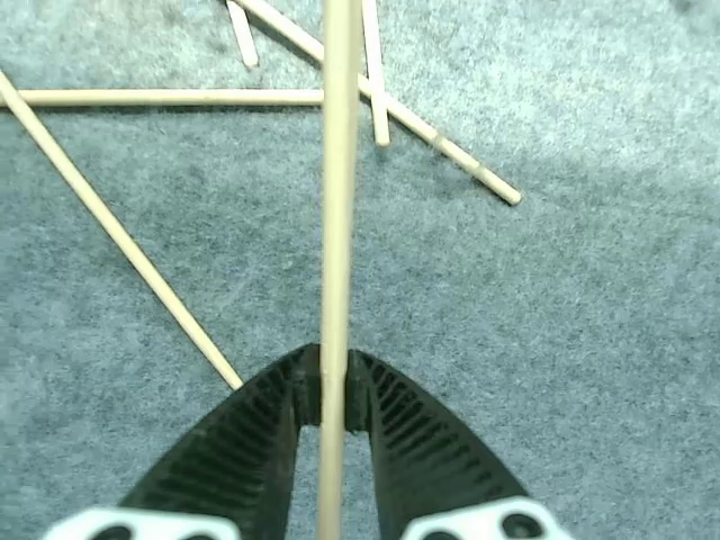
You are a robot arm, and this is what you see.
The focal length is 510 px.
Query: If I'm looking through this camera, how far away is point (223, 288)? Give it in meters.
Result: roughly 0.211 meters
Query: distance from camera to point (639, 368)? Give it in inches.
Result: roughly 9.1 inches
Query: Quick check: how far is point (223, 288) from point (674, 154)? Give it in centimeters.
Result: roughly 20.5 centimeters
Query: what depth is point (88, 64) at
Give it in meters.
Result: roughly 0.199 meters
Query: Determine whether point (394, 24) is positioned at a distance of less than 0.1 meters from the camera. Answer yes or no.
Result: no
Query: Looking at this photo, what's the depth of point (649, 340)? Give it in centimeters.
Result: roughly 23.1 centimeters
